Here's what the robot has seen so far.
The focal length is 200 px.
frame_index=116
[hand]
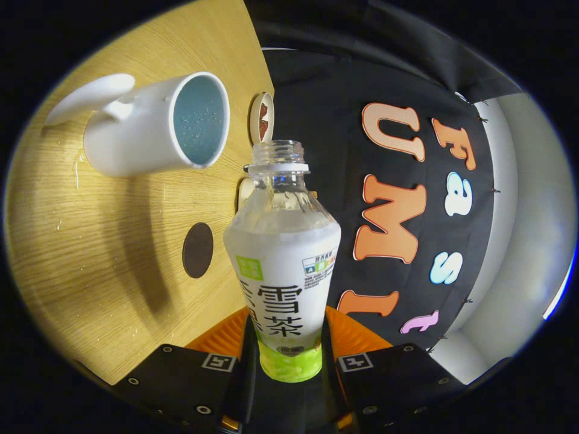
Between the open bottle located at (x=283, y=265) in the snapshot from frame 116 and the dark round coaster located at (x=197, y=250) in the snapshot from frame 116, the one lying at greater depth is the dark round coaster.
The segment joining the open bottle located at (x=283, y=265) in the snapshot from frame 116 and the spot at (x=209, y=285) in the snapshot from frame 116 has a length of 0.37 meters.
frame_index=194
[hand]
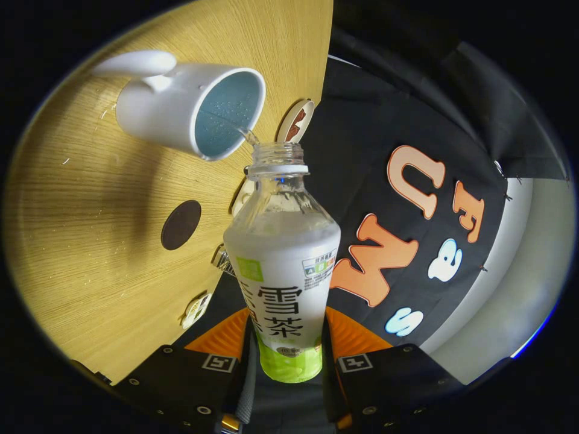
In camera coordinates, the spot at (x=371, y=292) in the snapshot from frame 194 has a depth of 0.74 meters.
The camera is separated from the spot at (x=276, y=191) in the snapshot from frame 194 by 0.09 meters.
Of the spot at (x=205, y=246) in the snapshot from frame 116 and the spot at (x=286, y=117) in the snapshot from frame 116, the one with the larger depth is the spot at (x=286, y=117) in the snapshot from frame 116.
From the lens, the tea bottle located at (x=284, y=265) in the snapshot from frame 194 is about 0.08 meters away.
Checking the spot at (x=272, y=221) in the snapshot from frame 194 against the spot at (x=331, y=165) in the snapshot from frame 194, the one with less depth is the spot at (x=272, y=221) in the snapshot from frame 194.
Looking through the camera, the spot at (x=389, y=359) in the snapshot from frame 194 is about 0.06 meters away.
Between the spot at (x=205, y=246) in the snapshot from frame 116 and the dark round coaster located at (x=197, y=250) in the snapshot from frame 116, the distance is 0.03 meters.
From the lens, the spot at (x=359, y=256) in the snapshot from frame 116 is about 0.73 meters away.
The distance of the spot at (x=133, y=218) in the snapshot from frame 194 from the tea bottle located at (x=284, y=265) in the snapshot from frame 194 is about 0.24 meters.
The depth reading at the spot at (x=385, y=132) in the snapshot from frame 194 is 0.76 meters.
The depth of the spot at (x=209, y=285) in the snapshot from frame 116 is 0.38 meters.
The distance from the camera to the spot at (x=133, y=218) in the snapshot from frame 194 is 0.20 meters.
